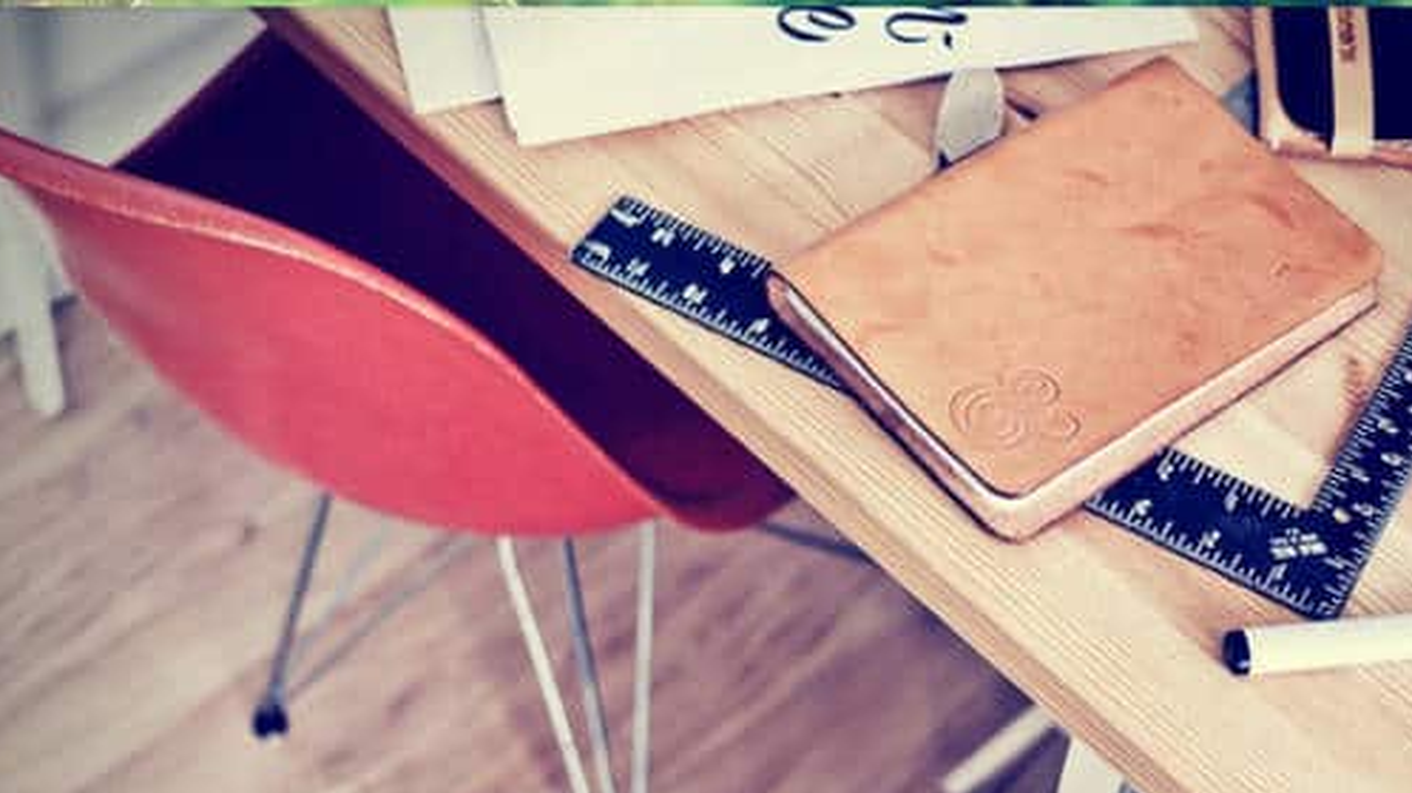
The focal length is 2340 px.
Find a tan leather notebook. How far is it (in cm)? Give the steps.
Pixel: (1078, 294)
Opposite edges: (839, 373), (1333, 208)
Span in pixels = sqrt((1333 - 839)**2 + (373 - 208)**2) = 521 px
Real span ~ 19.7 cm
Distance from the camera = focal length * real span / span in pixels = 2340 * 19.7 / 521 = 88.5 cm
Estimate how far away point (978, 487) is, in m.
0.849
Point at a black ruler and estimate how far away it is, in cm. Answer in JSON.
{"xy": [1169, 478], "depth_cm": 88.4}
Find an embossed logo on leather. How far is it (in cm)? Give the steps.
Pixel: (1012, 410)
Opposite edges: (950, 413), (1069, 410)
Span in pixels = sqrt((1069 - 950)**2 + (413 - 410)**2) = 119 px
Real span ~ 4.4 cm
Distance from the camera = focal length * real span / span in pixels = 2340 * 4.4 / 119 = 86.5 cm
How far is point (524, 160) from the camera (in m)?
0.936
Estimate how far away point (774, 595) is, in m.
1.463
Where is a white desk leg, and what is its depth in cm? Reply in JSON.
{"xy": [998, 751], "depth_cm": 138.8}
